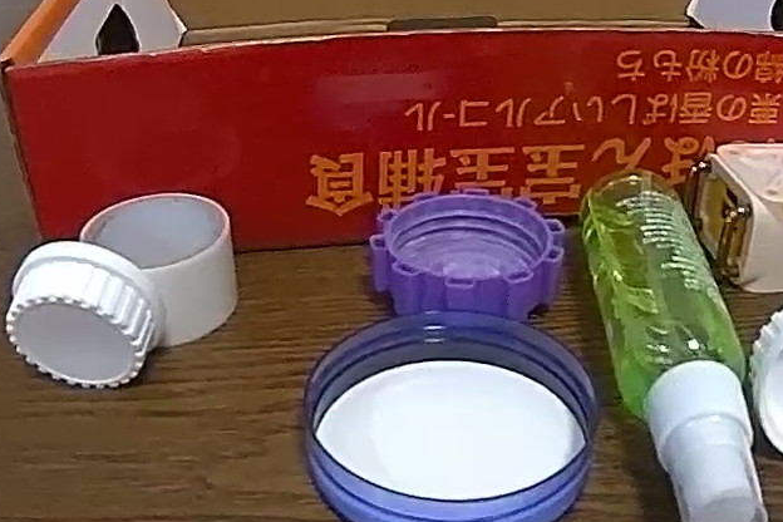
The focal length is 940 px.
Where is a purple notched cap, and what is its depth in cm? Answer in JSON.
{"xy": [468, 254], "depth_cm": 26.2}
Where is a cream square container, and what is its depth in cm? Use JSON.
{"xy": [779, 215], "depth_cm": 25.9}
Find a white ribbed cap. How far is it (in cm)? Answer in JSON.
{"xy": [77, 323], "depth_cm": 22.8}
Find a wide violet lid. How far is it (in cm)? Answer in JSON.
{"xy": [453, 446], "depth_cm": 22.2}
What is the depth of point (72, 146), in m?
0.27
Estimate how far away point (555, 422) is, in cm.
22.4
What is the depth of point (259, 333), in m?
0.27
